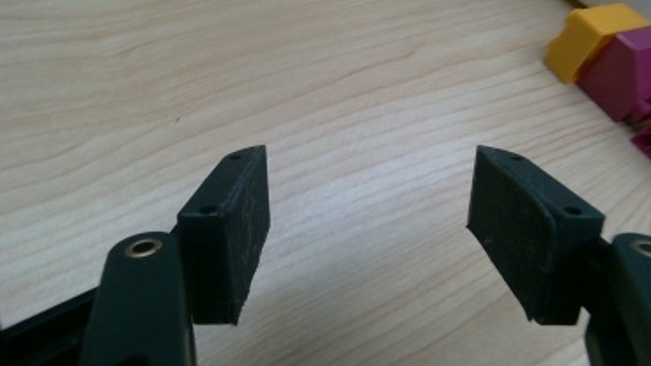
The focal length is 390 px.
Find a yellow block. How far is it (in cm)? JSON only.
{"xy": [593, 23], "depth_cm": 17.8}
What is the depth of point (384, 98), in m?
0.18
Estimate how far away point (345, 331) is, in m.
0.12
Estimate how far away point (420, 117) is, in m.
0.17
